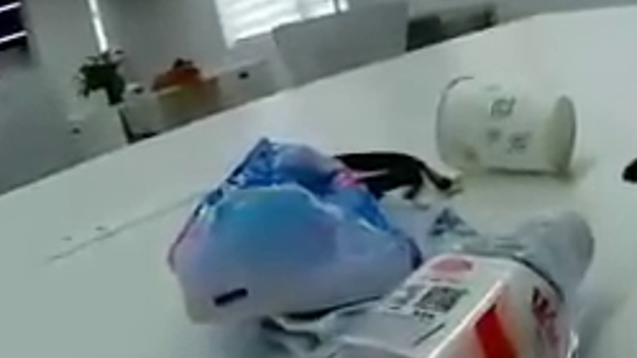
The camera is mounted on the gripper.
width of the white paper cup at (x=500, y=129) ... 5.8 cm.
the white paper cup at (x=500, y=129) real-world length ... 9.7 cm.
the white paper cup at (x=500, y=129) distance from lens ... 35.5 cm.
